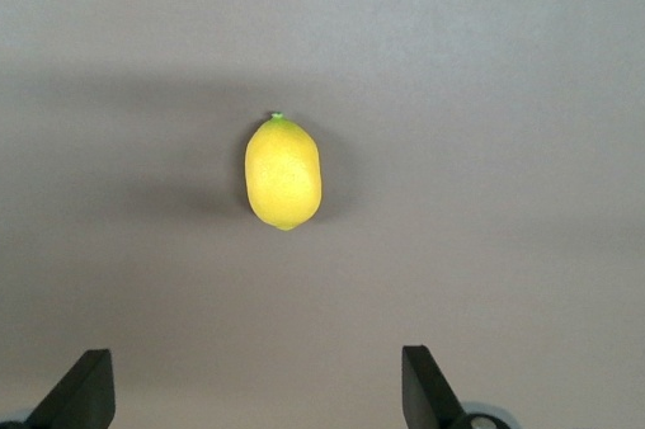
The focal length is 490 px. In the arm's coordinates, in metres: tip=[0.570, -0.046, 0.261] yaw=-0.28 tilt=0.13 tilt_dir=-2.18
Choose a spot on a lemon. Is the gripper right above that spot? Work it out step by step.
Lemon: at (283, 178)
Spot straight below the gripper: (285, 190)
Error right in the picture ≈ -0.001 m
Error up in the picture ≈ 0.008 m
Picture right, in the arm's axes = (cos(yaw), sin(yaw)) = (cos(-0.28), sin(-0.28)) = (0.961, -0.276)
Picture up, in the arm's axes = (-sin(yaw), cos(yaw)) = (0.276, 0.961)
Move = error right * picture right + error up * picture up = -0.001 * (0.961, -0.276) + 0.008 * (0.276, 0.961) = (0.001, 0.008) m
New position = tip + move = (0.570, -0.046) + (0.001, 0.008) = (0.571, -0.038) m
Distance to move = sqrt(0.001^2 + 0.008^2) = 0.008 m
Lined up (within 0.02 m)? 0.008 < 0.02, so yes
